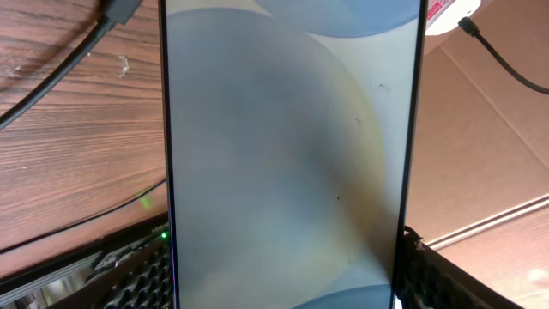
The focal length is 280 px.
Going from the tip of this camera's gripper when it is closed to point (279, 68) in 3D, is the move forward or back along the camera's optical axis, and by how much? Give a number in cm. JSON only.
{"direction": "back", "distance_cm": 1.8}

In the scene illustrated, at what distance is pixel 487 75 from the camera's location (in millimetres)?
648

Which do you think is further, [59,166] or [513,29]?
[513,29]

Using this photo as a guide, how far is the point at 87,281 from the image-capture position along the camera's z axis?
421 mm

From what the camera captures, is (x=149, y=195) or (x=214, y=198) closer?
(x=214, y=198)

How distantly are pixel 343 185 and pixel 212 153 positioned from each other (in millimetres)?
41

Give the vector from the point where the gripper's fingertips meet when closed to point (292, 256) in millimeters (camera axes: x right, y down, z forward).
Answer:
(6, -1, -4)

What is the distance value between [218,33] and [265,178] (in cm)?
4.3

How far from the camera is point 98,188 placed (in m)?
0.28

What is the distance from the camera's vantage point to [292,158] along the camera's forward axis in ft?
0.27

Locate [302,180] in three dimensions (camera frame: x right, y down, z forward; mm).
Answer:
(8, 8, 85)

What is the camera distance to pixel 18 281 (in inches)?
13.39

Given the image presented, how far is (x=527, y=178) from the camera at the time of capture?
2.084 feet

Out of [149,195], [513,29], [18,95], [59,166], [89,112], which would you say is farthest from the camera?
[513,29]

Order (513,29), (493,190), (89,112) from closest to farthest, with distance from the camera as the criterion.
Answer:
(89,112) < (513,29) < (493,190)

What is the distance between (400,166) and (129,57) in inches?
6.13

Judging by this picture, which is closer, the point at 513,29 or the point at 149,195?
the point at 149,195

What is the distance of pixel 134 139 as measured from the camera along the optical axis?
238 mm

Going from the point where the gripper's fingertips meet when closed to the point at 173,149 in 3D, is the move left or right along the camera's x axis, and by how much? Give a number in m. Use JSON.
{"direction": "left", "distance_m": 0.029}

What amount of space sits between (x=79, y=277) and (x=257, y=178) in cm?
46.8

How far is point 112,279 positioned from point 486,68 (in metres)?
0.82

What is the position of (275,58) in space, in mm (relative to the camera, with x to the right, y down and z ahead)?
(0, -27, 77)

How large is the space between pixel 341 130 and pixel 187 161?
0.05 m

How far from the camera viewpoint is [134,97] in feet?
0.63

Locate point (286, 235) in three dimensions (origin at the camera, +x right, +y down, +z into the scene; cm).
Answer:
(0.4, 2.6, 9.0)

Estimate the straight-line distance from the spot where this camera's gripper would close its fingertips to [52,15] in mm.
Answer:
134

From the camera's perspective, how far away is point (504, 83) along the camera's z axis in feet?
2.08
